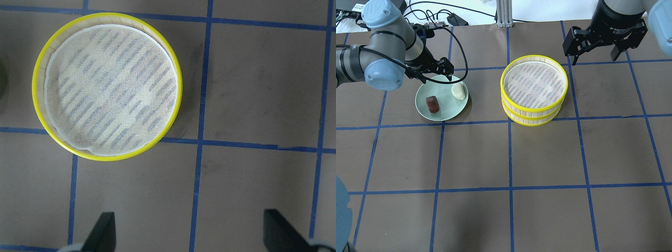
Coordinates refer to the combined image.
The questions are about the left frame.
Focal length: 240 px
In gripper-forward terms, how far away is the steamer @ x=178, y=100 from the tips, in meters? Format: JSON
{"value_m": 0.224}

